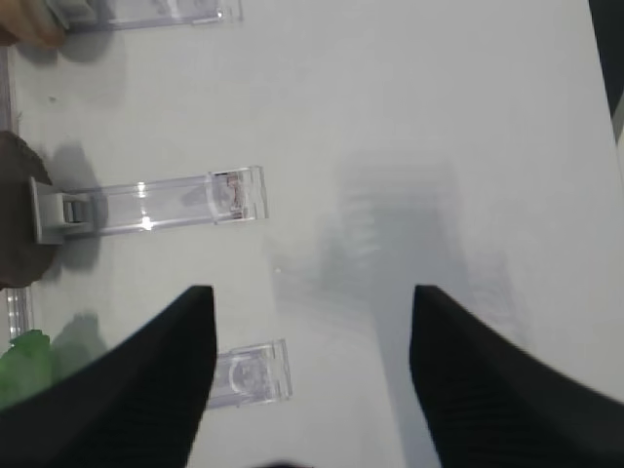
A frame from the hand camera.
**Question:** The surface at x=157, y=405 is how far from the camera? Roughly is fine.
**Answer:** 7 centimeters

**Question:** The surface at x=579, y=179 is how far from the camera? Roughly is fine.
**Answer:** 36 centimeters

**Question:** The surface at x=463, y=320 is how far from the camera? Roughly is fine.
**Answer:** 10 centimeters

